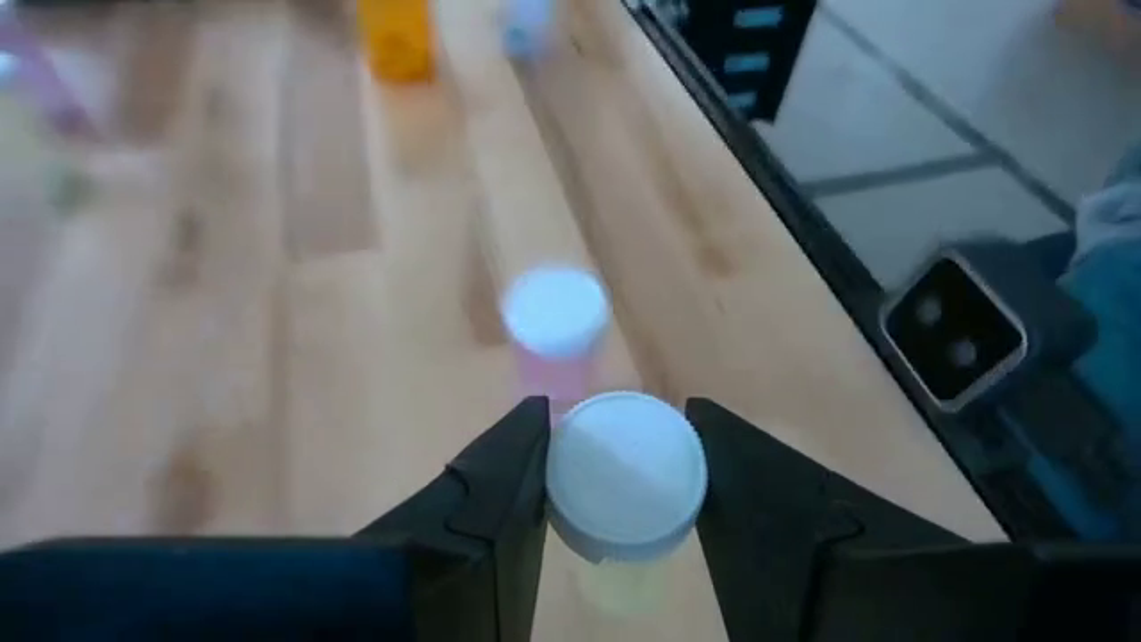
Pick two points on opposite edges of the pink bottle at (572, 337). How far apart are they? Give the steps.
True size ≈ 2.5 cm
Edges: (518, 352), (607, 328)
Apparent size = sqrt((607 - 518)^2 + (352 - 328)^2) = 92 px
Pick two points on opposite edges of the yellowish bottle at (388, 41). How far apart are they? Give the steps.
True size ≈ 3.9 cm
Edges: (362, 41), (434, 41)
Apparent size = 434 - 362 = 72 px
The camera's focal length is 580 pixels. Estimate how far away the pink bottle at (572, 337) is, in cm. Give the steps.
Depth = focal length * true size / apparent size = 580 * 2.5 / 92 = 15.8 cm
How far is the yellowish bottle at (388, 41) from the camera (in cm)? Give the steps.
Depth = focal length * true size / apparent size = 580 * 3.9 / 72 = 31.4 cm
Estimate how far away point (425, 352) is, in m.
0.218
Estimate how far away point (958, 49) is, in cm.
220.2
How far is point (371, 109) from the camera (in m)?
0.315
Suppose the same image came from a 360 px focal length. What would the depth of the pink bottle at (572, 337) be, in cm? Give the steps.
Depth = focal length * true size / apparent size = 360 * 2.5 / 92 = 9.8 cm
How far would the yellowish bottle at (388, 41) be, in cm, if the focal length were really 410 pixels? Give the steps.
Depth = focal length * true size / apparent size = 410 * 3.9 / 72 = 22.2 cm
